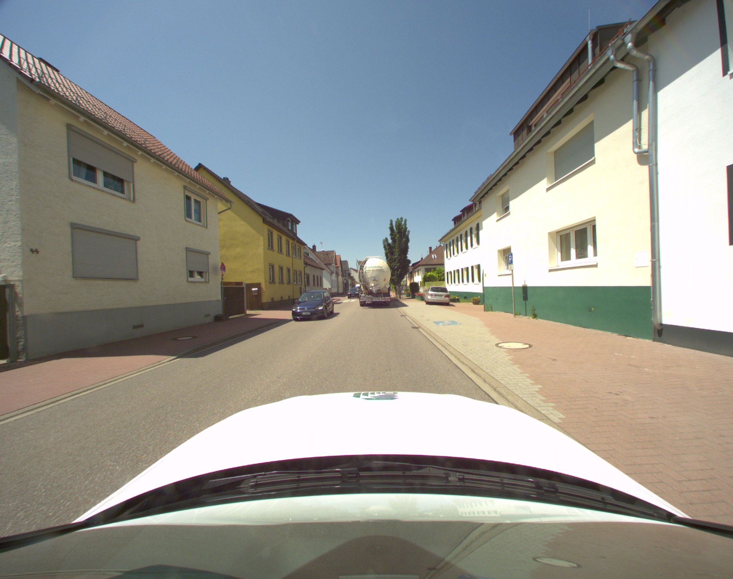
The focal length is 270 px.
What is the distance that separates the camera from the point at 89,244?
8.05 metres

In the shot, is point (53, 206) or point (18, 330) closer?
point (18, 330)

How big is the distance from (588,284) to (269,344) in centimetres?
931

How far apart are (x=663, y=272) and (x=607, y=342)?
68.1 inches

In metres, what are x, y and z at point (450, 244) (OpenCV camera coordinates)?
(9.77, -5.23, 33.94)

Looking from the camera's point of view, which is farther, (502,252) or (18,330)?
(502,252)

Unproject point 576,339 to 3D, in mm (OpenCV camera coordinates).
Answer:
(4806, 1195, 6443)

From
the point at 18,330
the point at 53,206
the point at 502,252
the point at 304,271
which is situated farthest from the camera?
the point at 304,271

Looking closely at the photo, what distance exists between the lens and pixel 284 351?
22.8ft

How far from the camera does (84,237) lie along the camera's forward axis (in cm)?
795

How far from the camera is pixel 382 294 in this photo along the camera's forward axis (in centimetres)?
2074

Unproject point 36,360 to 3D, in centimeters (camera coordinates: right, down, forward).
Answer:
(-785, 168, 643)

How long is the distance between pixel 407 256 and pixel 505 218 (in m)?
18.3

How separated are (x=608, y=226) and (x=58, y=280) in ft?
47.1

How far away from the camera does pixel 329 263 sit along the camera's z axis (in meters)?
53.2

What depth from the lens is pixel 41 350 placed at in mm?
6790

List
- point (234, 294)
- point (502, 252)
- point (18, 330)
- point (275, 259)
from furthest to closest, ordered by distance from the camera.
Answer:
point (275, 259) > point (234, 294) > point (502, 252) > point (18, 330)

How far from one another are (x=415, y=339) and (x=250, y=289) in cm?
1618

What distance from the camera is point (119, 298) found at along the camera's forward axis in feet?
29.5

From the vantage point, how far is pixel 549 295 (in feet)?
31.6

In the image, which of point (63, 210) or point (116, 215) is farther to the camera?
point (116, 215)

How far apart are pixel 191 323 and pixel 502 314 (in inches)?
550

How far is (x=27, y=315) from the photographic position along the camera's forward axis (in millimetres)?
6634
